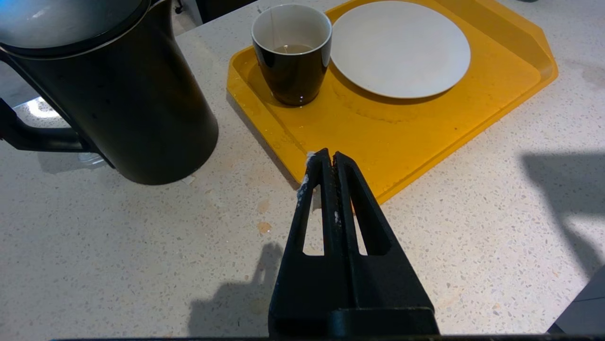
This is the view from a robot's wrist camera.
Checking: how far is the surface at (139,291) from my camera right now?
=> 29 cm
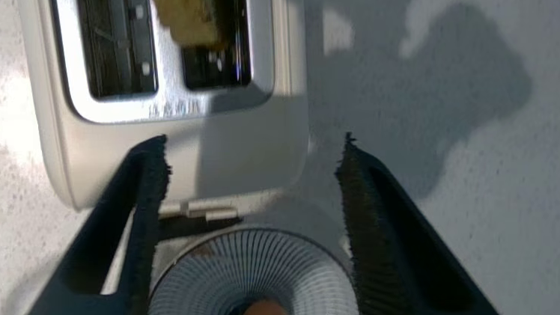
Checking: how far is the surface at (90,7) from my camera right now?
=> 19 cm
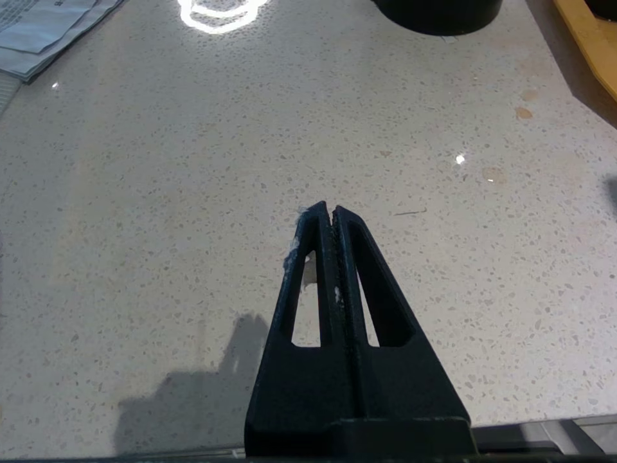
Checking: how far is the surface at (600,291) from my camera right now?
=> 28 cm
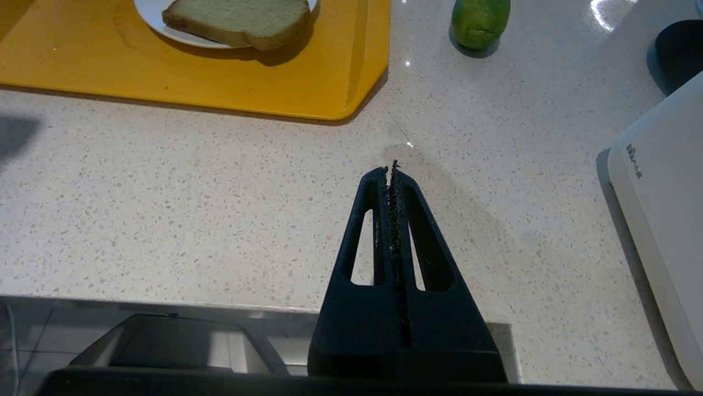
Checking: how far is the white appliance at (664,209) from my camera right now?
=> 26 cm
